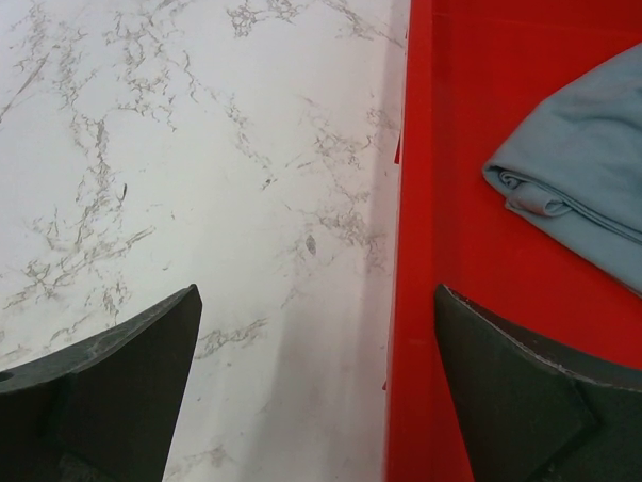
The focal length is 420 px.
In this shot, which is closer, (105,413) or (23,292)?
(105,413)

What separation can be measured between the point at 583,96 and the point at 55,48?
414 millimetres

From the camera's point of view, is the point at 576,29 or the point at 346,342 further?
the point at 576,29

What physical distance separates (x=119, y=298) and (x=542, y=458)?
21.3cm

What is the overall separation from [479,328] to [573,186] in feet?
0.60

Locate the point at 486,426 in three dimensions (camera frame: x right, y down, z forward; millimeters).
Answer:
(41, 46, 103)

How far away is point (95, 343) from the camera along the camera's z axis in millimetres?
95

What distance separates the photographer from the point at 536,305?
0.749 ft

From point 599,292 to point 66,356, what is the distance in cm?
25.8

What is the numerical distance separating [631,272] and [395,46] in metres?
0.25

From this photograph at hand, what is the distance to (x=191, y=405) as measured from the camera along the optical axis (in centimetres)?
19.7

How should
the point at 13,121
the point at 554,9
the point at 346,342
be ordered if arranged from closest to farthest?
the point at 346,342
the point at 13,121
the point at 554,9

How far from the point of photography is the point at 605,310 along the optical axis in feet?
0.75

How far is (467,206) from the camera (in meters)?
0.26

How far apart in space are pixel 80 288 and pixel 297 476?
153 millimetres

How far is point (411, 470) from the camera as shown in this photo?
0.368 ft

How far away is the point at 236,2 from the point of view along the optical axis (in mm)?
393

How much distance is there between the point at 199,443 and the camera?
18.9 centimetres

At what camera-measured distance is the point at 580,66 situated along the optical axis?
1.137ft

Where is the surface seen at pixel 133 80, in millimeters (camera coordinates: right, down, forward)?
(-148, -127, 327)

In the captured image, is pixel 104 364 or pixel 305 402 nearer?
pixel 104 364

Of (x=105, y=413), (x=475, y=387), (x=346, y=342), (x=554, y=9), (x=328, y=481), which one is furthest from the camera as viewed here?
(x=554, y=9)

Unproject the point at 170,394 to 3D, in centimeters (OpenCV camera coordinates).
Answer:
(-4.4, 4.4, 12.0)
